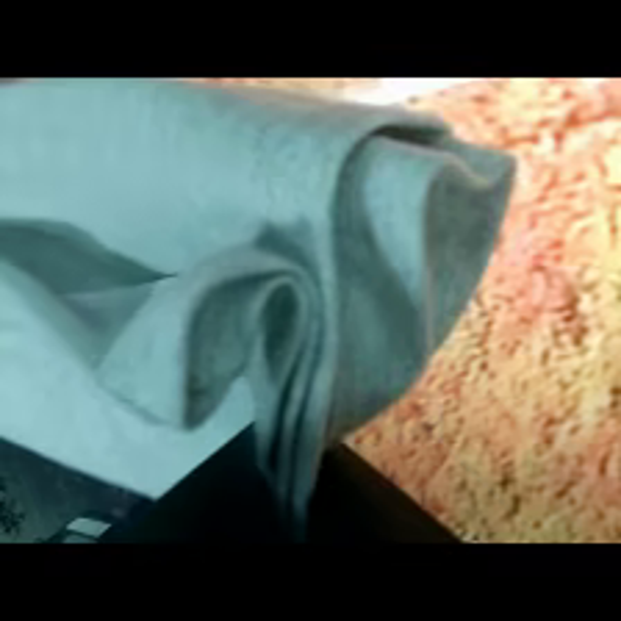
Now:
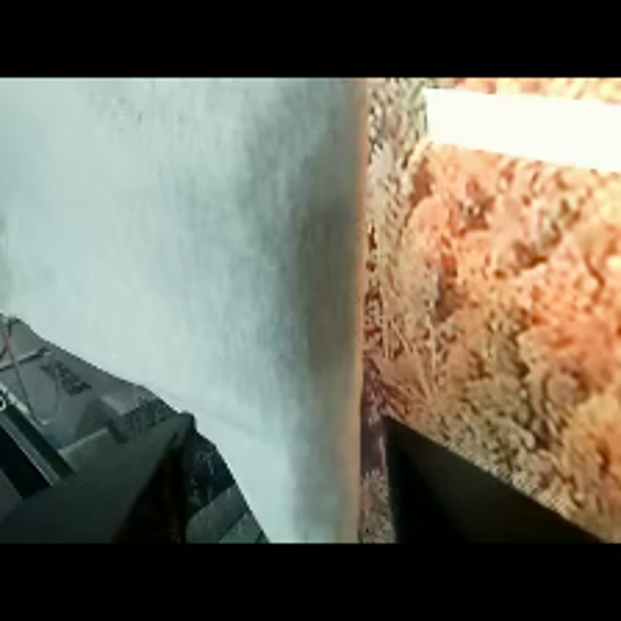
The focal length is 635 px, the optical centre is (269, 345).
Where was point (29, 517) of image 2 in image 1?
on the gripper
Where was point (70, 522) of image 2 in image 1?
on the gripper
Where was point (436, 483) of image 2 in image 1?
on the gripper
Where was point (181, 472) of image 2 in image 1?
on the gripper
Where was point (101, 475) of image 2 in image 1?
on the gripper
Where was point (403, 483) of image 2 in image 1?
on the gripper
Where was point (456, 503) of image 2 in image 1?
on the gripper
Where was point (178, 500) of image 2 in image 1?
on the gripper
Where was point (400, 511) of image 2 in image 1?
on the gripper
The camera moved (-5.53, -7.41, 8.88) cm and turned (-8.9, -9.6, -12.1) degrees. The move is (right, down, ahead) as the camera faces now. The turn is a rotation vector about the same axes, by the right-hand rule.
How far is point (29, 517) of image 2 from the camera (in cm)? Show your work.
In image 1: it moves with the camera, so can't triangulate
Depth by eye: about 13.0 cm
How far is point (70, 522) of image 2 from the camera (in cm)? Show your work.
In image 1: it moves with the camera, so can't triangulate
Depth by eye: about 12.8 cm
